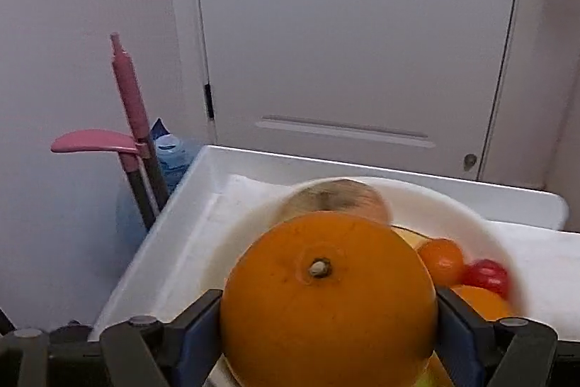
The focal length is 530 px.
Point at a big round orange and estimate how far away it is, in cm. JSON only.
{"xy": [328, 323], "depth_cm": 11.9}
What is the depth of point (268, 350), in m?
0.12
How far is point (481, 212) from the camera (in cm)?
37.3
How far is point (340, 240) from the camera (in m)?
0.13
